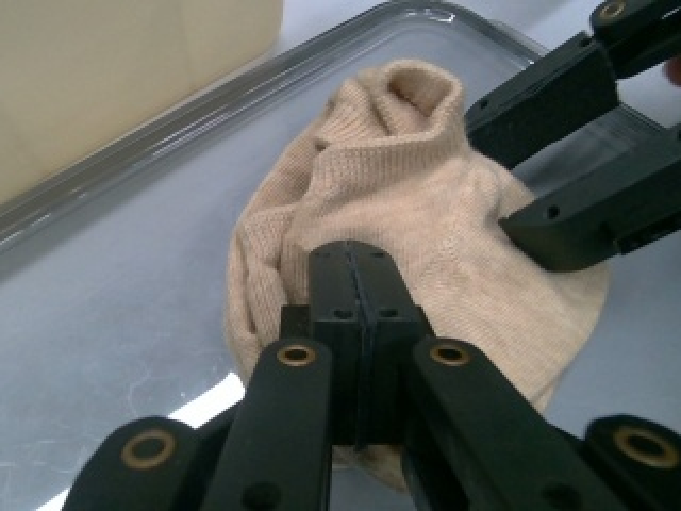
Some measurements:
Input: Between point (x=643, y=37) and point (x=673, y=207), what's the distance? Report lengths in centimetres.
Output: About 5.2 centimetres.
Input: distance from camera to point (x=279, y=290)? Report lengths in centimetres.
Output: About 9.5 centimetres.
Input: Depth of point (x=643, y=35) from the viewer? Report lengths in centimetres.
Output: About 12.5 centimetres.
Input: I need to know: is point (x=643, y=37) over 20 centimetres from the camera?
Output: Nope.
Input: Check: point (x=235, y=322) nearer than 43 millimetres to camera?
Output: Nope.
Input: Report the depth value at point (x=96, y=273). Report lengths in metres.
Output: About 0.128 metres.
